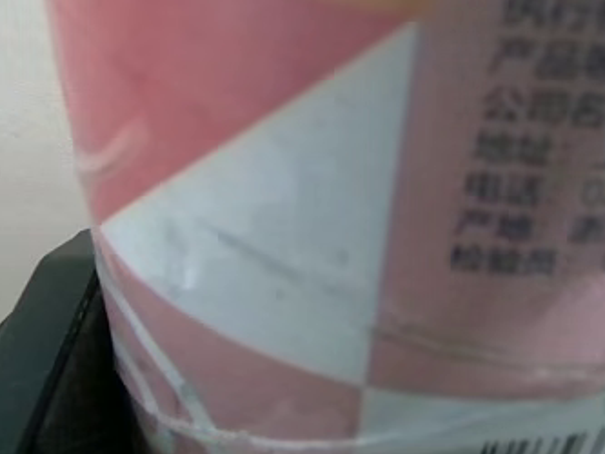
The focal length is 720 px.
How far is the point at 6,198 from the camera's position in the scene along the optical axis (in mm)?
122

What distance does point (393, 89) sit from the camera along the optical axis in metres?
0.047

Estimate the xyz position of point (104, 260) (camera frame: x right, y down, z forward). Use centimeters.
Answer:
(-1.8, 0.3, 6.6)

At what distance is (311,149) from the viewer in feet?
0.166

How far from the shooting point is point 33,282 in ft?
0.239

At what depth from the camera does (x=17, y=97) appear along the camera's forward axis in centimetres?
12.7

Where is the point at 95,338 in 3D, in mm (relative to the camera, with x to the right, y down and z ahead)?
(-19, 10, 70)

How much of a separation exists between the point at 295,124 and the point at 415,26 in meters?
0.011

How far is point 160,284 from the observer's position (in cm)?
5.9

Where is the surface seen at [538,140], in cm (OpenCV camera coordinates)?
(1.6, -0.6, 4.8)

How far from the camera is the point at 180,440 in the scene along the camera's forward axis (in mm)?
65

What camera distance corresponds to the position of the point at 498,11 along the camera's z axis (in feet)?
0.143

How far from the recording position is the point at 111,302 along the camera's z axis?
0.221 feet
